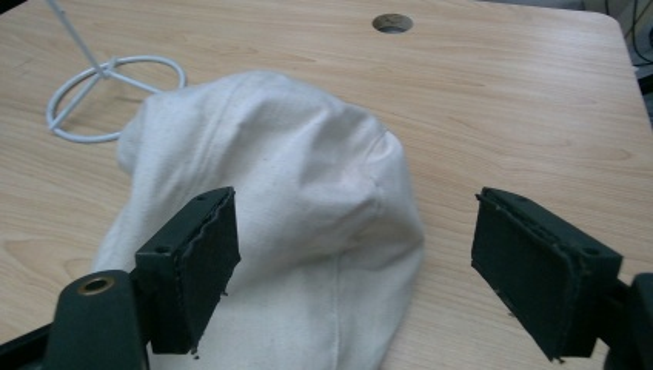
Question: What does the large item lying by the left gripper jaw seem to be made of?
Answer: Fabric

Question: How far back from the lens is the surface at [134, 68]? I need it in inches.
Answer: 14.9 in

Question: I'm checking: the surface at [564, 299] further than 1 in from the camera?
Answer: yes

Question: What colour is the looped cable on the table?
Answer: White or light grey

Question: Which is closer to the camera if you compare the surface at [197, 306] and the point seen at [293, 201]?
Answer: the surface at [197, 306]

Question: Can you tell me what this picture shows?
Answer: A pale cloth item lies on a light wood-grain tabletop between two dark gripper jaws, with a looped light-coloured cable behind it.

